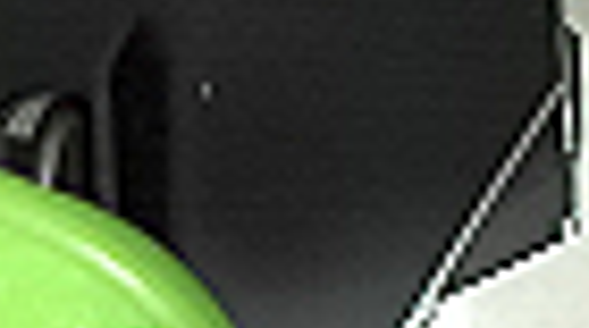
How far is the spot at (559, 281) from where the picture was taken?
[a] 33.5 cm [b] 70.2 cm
[b]

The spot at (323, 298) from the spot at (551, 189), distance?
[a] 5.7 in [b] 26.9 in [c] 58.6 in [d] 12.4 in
[a]

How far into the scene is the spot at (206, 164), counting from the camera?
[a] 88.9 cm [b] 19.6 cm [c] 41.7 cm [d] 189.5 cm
[c]

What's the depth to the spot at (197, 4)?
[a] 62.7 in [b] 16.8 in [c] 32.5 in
[b]

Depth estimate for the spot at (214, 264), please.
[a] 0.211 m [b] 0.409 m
[b]

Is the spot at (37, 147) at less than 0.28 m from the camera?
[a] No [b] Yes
[a]

